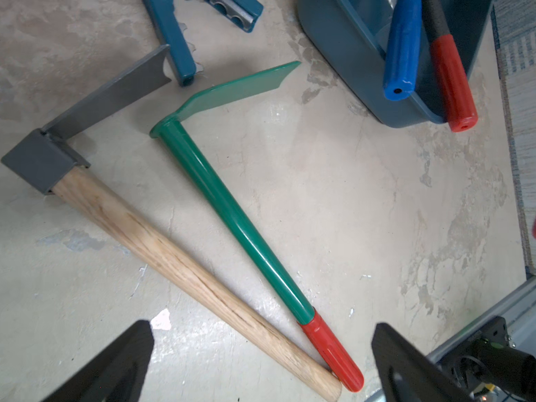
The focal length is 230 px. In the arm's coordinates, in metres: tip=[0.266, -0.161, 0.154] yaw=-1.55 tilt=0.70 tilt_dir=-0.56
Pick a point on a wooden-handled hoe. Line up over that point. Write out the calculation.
Wooden-handled hoe: at (177, 262)
Going straight down, the gripper lands at: (208, 278)
Gap right in the image ≈ -0.026 m
Gap up in the image ≈ 0.015 m
Image right, in the arm's axes = (cos(yaw), sin(yaw)) = (cos(-1.55), sin(-1.55)) = (0.021, -1.000)
Image up, in the arm's axes = (-sin(yaw), cos(yaw)) = (1.000, 0.021)
Move = gap right × image right + gap up × image up = -0.026 × (0.021, -1.000) + 0.015 × (1.000, 0.021) = (0.014, 0.026) m
New position = tip + move = (0.266, -0.161) + (0.014, 0.026) = (0.280, -0.135) m
Distance to move = √(0.014² + 0.026²) = 0.030 m
Lined up before the move (within 0.02 m)? 0.030 ≥ 0.02, so no
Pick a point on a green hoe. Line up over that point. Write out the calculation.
Green hoe: at (231, 223)
Going straight down, the gripper lands at: (208, 278)
Gap right in the image ≈ 0.019 m
Gap up in the image ≈ 0.044 m
Image right, in the arm's axes = (cos(yaw), sin(yaw)) = (cos(-1.55), sin(-1.55)) = (0.021, -1.000)
Image up, in the arm's axes = (-sin(yaw), cos(yaw)) = (1.000, 0.021)
Move = gap right × image right + gap up × image up = 0.019 × (0.021, -1.000) + 0.044 × (1.000, 0.021) = (0.044, -0.018) m
New position = tip + move = (0.266, -0.161) + (0.044, -0.018) = (0.310, -0.179) m
Distance to move = √(0.044² + (-0.018)²) = 0.048 m
Lined up before the move (within 0.02 m)? 0.048 ≥ 0.02, so no
